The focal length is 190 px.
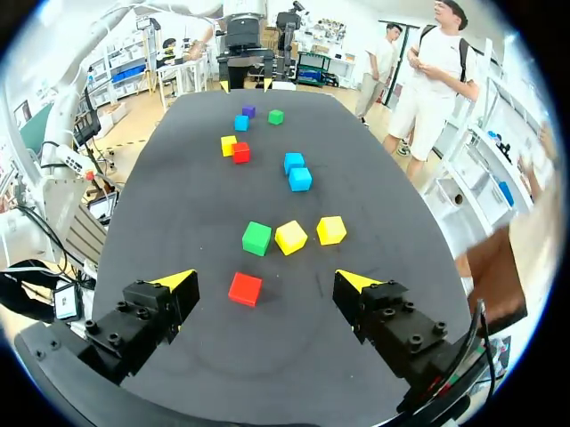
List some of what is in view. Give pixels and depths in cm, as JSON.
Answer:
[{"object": "red cube", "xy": [245, 289], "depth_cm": 19.0}]

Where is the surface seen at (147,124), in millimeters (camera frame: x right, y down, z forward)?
(-1624, -1069, 1864)

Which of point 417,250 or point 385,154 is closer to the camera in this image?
point 417,250

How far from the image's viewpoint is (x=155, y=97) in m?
2.541

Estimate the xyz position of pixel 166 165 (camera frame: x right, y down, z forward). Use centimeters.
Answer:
(-22.3, -8.8, 34.5)

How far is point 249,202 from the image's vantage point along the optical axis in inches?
11.99

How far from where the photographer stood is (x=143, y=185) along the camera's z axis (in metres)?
0.308

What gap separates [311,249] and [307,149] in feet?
0.828

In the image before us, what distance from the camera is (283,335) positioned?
0.605 ft

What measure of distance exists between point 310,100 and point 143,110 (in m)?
2.905

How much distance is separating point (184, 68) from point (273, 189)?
2.915m

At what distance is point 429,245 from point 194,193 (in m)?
0.462

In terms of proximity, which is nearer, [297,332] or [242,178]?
[297,332]

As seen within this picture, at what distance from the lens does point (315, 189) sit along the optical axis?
13.24 inches

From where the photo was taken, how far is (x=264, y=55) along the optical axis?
309mm

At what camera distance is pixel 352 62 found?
3141mm

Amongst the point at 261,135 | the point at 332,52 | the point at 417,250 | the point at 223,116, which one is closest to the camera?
the point at 417,250

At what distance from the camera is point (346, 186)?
350mm
